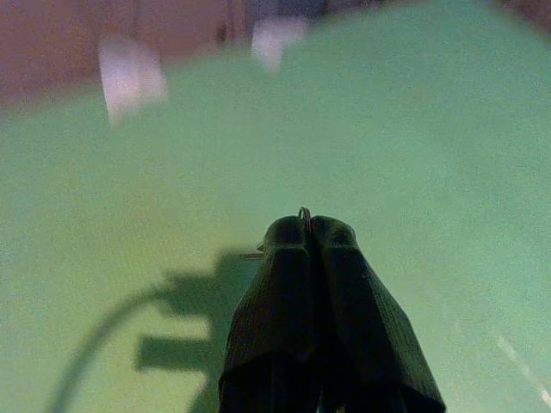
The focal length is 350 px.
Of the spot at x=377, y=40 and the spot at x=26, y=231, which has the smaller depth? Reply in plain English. Between the spot at x=377, y=40 and the spot at x=26, y=231, the one closer to the camera is the spot at x=26, y=231.
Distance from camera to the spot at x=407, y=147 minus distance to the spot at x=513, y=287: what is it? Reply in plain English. Taking the spot at x=513, y=287 as the reference, the spot at x=407, y=147 is farther away by 2.0 inches.
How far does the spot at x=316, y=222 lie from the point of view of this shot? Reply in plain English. From the viewpoint of this photo, the spot at x=316, y=222 is 3.9 inches away.
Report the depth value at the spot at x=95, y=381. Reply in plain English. Relative to the camera, the spot at x=95, y=381 sits at a depth of 6.2 inches.
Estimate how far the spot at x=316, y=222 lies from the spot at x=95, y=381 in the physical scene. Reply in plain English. Between the spot at x=95, y=381 and the spot at x=316, y=222, the distance is 5.2 inches.
